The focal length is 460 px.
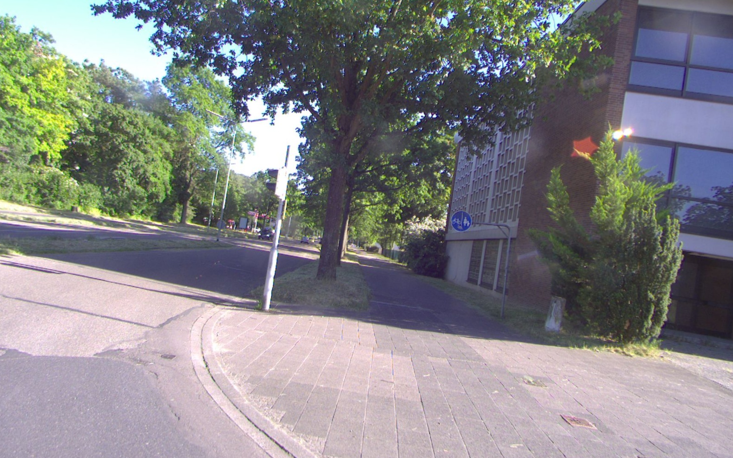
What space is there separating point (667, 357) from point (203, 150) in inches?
2594

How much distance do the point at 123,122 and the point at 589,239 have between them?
176ft

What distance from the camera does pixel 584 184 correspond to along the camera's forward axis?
14.0 m

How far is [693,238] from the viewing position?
43.0 feet

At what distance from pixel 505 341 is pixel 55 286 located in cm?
889

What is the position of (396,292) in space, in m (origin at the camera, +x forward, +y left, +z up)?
(17.37, -1.13, -2.31)

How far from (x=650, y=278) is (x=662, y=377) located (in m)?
2.25

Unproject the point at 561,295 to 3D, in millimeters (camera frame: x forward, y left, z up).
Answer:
(12278, -5111, -1678)

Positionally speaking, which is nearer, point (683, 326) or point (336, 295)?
point (336, 295)

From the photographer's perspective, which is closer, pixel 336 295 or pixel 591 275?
pixel 591 275

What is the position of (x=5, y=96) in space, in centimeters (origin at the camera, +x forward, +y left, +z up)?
(3152, 2604, 919)

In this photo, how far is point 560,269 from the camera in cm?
1106

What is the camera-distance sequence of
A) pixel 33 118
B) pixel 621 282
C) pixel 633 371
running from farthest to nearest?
pixel 33 118 → pixel 621 282 → pixel 633 371

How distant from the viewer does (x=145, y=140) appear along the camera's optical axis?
50.4 metres

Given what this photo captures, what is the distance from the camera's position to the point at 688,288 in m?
14.5

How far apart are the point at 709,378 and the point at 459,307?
279 inches

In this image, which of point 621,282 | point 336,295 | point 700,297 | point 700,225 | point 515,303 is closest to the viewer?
point 621,282

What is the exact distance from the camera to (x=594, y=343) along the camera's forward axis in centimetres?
1017

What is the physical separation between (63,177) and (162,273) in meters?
37.2

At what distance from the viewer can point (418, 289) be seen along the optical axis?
20319mm

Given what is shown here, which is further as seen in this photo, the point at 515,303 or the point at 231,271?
the point at 515,303

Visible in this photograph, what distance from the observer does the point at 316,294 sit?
1174 centimetres

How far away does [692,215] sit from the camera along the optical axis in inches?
520
